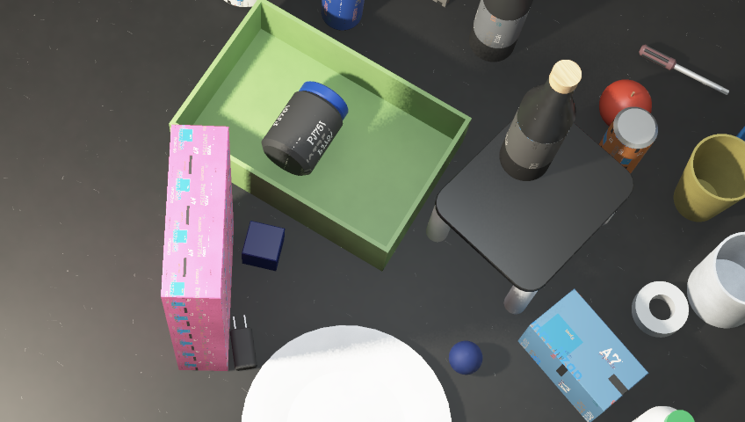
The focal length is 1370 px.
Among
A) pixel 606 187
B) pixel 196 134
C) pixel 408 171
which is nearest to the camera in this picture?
pixel 196 134

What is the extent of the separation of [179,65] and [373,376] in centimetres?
46.3

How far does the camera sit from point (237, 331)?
159.8cm

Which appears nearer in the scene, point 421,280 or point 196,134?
point 196,134

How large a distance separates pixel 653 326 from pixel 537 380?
0.15 m

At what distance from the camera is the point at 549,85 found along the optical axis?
1398mm

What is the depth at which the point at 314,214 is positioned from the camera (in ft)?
5.28

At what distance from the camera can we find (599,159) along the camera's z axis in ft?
5.26

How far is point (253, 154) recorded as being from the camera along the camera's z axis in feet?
5.53

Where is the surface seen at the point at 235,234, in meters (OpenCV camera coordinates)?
(-0.166, 0.028, 1.654)

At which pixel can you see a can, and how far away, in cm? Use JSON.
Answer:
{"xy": [630, 136], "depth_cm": 159.1}

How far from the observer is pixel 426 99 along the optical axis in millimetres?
1658

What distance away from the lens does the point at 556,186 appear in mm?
1589

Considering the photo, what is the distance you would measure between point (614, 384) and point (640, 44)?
480mm

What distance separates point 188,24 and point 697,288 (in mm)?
711

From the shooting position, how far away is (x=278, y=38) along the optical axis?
1740mm

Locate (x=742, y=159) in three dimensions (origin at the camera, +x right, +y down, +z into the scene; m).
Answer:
(0.443, -0.062, 1.641)

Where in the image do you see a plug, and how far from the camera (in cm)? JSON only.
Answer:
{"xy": [243, 347], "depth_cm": 159.3}
